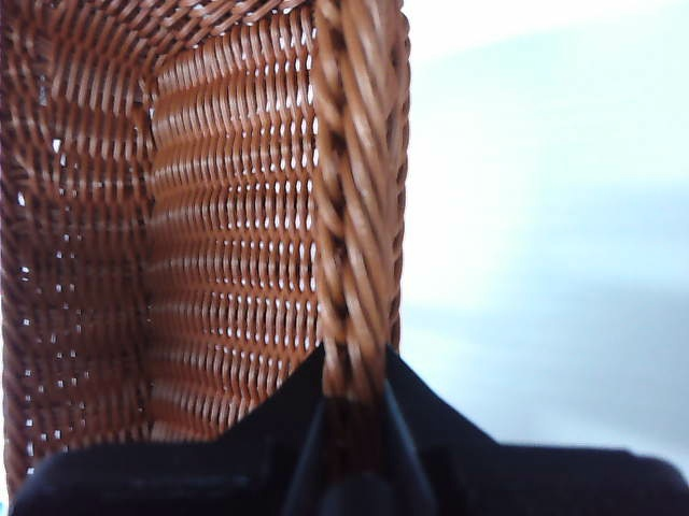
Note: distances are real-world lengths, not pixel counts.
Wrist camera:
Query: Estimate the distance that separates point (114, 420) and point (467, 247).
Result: 21.0 centimetres
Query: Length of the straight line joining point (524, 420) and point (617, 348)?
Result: 5.8 centimetres
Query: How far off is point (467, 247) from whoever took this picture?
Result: 29.4 centimetres
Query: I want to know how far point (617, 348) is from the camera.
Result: 23.5 centimetres
